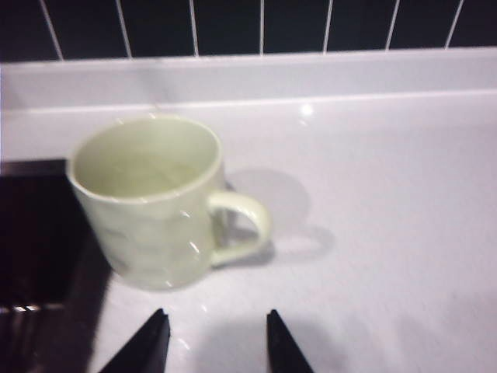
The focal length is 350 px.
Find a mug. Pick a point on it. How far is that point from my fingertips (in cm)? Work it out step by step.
Where the fingertips would meet: at (219, 323), depth ≈ 9.6 cm
Mug: at (151, 202), depth ≈ 18.0 cm
Ahead = object depth − fingertip depth = 18.0 − 9.6 = 8.4 cm
Right of the fingertips ≈ -4.3 cm
Down from the fingertips ≈ -2.9 cm
Straight-line distance = √(ahead² + right² + down²) = √(8.4² + (-4.3)² + (-2.9)²) = 9.9 cm
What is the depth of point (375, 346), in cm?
21.3
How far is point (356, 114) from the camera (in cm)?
42.7
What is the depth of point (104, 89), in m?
0.42
